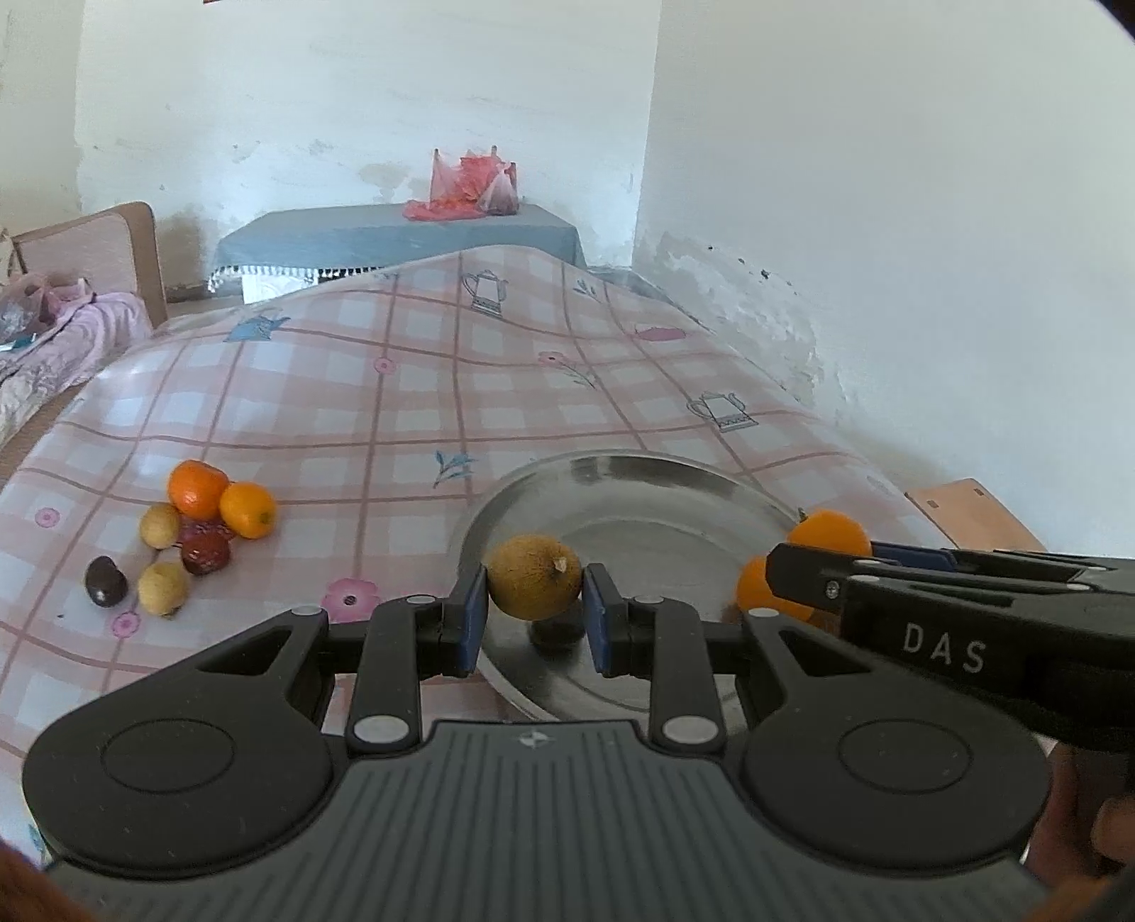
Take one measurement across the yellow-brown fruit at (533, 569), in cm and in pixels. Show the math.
Physical size ≈ 2.3 cm
Endpoints: (533, 535), (533, 620)
Size in pixels = 620 - 535 = 85 px
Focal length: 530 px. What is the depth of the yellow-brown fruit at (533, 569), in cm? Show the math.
Depth = focal length * physical size / size in pixels = 530 * 2.3 / 85 = 14.3 cm
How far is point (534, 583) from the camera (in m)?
0.13
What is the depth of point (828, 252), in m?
1.23
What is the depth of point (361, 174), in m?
2.04
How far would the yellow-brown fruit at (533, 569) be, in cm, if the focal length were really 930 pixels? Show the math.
Depth = focal length * physical size / size in pixels = 930 * 2.3 / 85 = 25.2 cm
